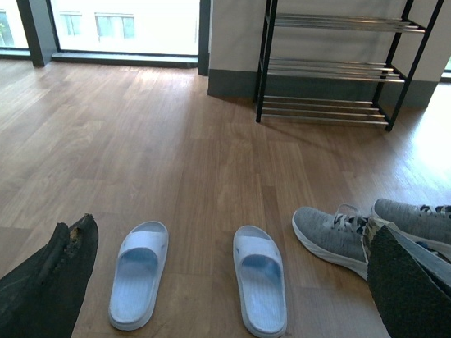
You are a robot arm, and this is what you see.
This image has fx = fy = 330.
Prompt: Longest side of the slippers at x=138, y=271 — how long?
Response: 23.5 cm

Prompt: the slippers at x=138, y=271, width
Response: 9.2 cm

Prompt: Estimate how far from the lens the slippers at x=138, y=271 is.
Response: 64.6 cm

